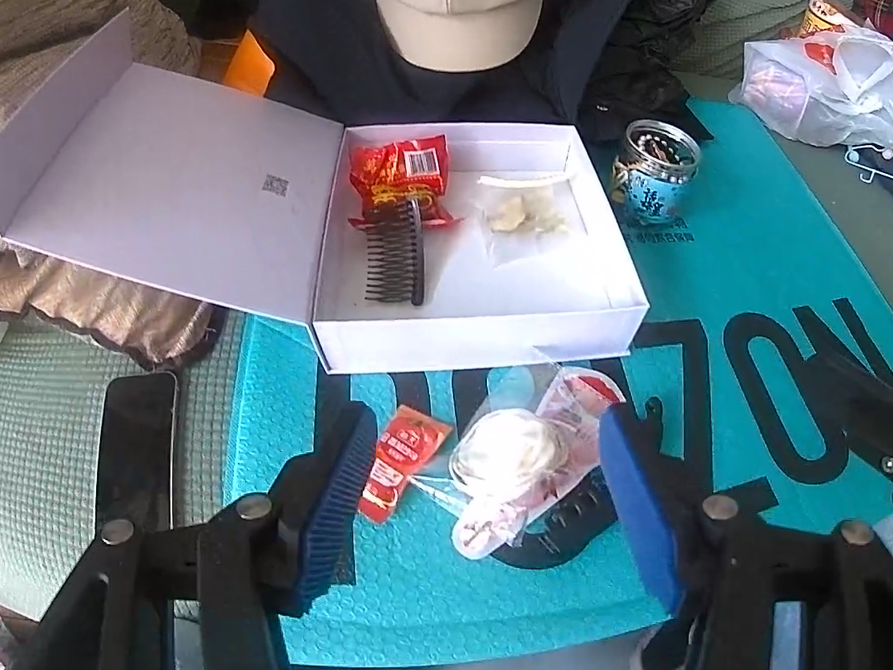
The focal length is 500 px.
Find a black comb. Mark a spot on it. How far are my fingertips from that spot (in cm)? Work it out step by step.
Where the fingertips would meet: pixel (487, 407), depth ≈ 13.1 cm
Black comb: pixel (397, 264), depth ≈ 42.9 cm
Forward = object depth - fingertip depth = 42.9 - 13.1 = 29.8 cm
Right of the fingertips ≈ -7.9 cm
Down from the fingertips ≈ -4.8 cm
Straight-line distance = sqrt(forward^2 + right^2 + down^2) = sqrt(29.8^2 + (-7.9)^2 + (-4.8)^2) = 31.2 cm
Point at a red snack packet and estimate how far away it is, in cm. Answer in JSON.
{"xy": [410, 441], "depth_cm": 33.4}
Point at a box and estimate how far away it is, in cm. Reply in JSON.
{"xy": [130, 170], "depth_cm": 30.7}
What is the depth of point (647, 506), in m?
0.081
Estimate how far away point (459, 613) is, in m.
0.265
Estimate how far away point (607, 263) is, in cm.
43.7
